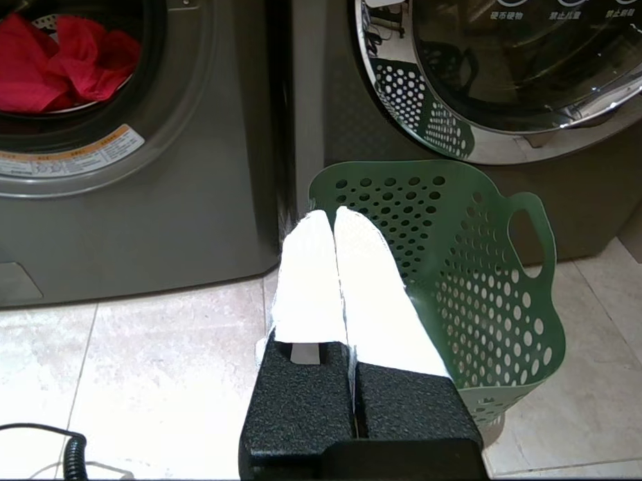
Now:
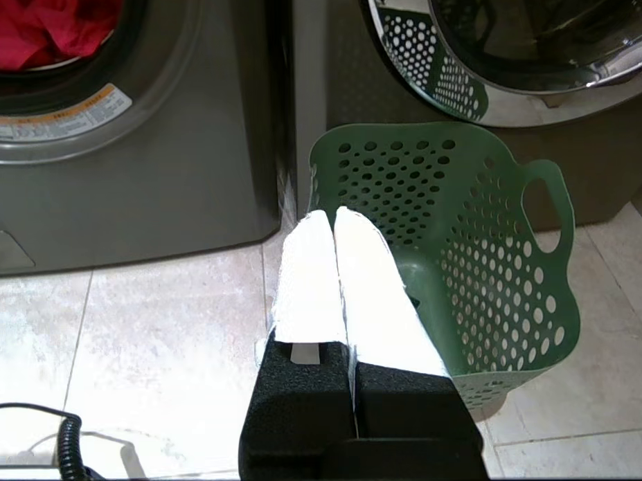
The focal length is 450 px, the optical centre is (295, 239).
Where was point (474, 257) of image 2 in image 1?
[466, 288]
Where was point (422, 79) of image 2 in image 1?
[414, 123]
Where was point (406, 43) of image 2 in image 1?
[397, 91]
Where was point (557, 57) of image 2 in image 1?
[534, 102]
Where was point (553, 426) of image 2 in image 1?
[551, 456]
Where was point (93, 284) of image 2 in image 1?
[98, 316]
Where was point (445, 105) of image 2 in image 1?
[435, 145]
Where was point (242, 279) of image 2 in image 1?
[244, 311]
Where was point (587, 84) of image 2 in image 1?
[561, 125]
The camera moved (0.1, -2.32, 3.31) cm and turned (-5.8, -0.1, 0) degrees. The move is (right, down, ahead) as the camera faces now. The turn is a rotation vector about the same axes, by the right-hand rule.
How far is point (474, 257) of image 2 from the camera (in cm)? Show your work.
Same point in image 1: (466, 288)
Lens distortion: small
Without the rotation = (466, 288) rotated by (5.8, 0.1, 0) degrees = (466, 242)
Shift in y = 242 − 257 = -15 px
Pixels from centre = 242 − 239 = 3 px
Depth = (focal length × move down − pixels from centre × move ahead) ÷ shift = (450 × (-2.32) − 3 × 3.31) ÷ (-15) = (-1044 − 9.93) ÷ (-15) = -1053.93 ÷ (-15) = 70.3 cm
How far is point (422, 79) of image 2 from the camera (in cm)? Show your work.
Same point in image 1: (414, 123)
Lens distortion: small
Without the rotation = (414, 123) rotated by (5.8, 0.1, 0) degrees = (419, 73)
Shift in y = 73 − 79 = -6 px, too small to triangulate
Depth by eye ≈ 58.2 cm
